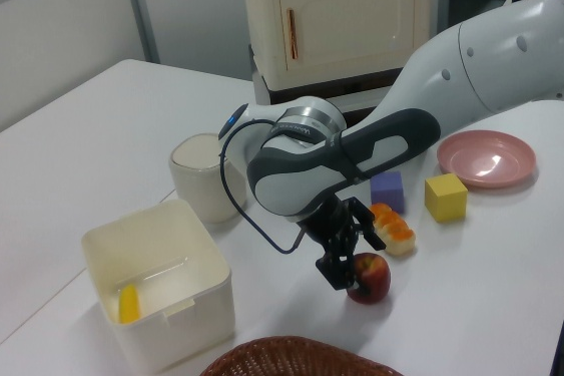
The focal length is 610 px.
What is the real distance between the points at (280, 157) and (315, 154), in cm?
4.7
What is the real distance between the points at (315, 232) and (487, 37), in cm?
41.2
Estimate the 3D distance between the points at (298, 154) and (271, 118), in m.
0.111
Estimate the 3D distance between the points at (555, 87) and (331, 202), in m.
0.380
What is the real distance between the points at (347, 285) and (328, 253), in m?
0.055
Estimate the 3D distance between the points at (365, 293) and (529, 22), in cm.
50.5
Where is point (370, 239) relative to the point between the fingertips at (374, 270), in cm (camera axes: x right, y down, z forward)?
-0.4, -4.6, 2.2
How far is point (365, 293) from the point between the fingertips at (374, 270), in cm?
5.4
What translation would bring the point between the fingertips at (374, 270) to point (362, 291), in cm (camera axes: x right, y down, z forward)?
-2.4, 2.2, -4.6
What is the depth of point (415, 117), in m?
0.653
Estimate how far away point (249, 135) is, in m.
0.838
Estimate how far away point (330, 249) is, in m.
0.926
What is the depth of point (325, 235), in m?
0.910
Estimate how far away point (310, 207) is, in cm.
75.4
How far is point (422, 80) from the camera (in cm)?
66.1
